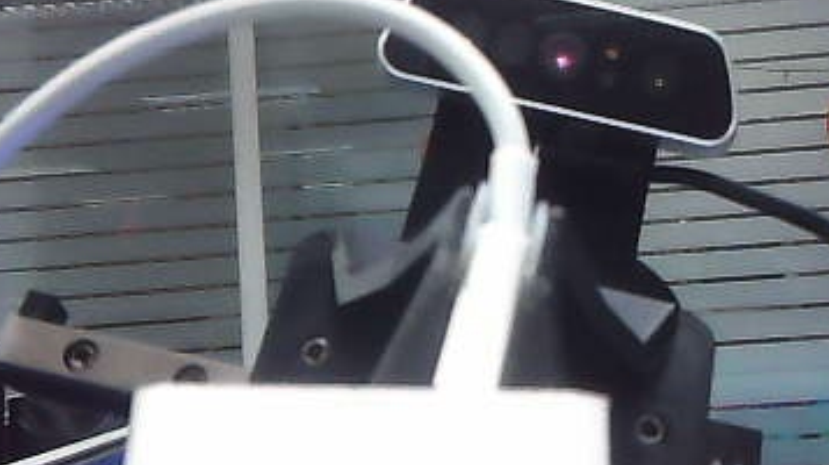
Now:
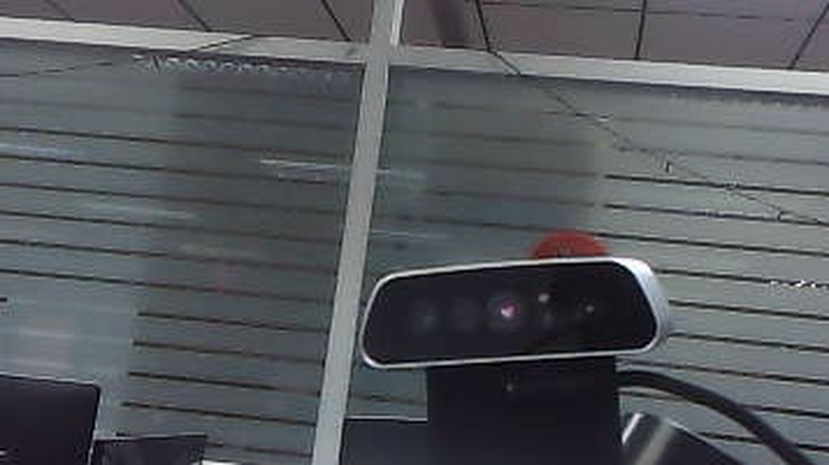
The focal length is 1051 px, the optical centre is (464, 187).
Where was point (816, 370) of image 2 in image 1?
[719, 206]
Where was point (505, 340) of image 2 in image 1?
moved
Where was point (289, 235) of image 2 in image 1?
[181, 165]
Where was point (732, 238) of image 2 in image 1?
hidden
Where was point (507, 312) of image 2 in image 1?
moved
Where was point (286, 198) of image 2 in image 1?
[171, 128]
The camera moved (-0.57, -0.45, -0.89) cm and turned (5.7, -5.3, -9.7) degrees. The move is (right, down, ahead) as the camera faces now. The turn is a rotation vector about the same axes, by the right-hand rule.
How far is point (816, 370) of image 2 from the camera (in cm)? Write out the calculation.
Same point in image 1: (719, 206)
Lens distortion: small
Without the rotation = (719, 206) rotated by (-5.7, 5.3, 9.7) degrees = (811, 366)
Shift in x = 811 - 816 = -5 px, too small to triangulate
Depth: about 101.0 cm
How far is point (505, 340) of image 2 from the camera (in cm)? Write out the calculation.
Same point in image 1: it moved, so can't triangulate
Depth: about 24.9 cm
